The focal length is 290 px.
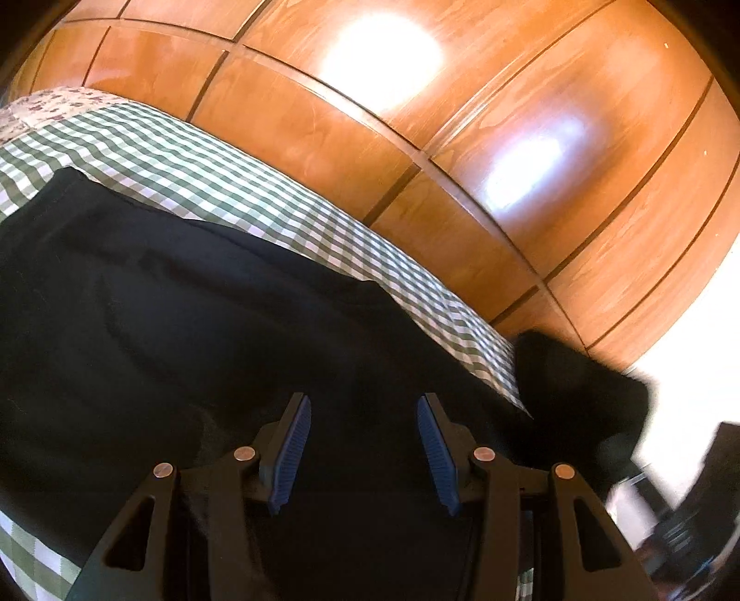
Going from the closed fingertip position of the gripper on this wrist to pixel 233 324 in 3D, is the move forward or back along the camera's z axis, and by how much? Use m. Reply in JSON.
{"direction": "forward", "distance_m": 0.027}

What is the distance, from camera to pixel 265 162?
0.406 meters

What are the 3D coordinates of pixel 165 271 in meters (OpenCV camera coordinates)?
(-0.129, -0.032, 0.148)

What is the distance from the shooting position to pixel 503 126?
0.349m

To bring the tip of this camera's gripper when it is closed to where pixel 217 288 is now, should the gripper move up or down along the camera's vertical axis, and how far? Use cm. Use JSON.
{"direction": "up", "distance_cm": 5.6}

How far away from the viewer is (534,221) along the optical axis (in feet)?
1.520

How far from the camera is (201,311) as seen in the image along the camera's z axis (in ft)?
0.492

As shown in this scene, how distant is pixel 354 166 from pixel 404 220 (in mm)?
133

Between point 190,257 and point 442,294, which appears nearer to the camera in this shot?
point 190,257

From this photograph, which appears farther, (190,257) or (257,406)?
(190,257)

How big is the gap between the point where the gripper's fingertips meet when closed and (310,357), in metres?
0.063

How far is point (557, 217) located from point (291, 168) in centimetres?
52.0

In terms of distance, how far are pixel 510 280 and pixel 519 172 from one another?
240 mm

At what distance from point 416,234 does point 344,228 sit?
174 mm

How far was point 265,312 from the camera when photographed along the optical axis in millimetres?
181

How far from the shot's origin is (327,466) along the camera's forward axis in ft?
0.462

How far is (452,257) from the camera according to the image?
52.9 cm

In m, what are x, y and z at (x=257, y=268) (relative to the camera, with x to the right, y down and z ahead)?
(-0.079, -0.039, 0.198)

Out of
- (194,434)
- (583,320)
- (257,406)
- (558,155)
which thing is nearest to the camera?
(194,434)

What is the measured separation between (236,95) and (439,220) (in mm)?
429

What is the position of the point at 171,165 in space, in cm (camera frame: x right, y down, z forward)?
(-21.0, -17.0, 22.1)

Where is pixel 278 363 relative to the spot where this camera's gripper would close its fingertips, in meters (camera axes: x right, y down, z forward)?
(-0.051, -0.009, 0.034)

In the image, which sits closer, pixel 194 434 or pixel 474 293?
pixel 194 434

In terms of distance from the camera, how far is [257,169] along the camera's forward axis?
33.1 cm

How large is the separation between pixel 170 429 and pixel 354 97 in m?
0.470

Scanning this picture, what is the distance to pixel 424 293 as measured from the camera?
41.0 centimetres

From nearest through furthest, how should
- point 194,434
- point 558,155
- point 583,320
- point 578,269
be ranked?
1. point 194,434
2. point 558,155
3. point 578,269
4. point 583,320
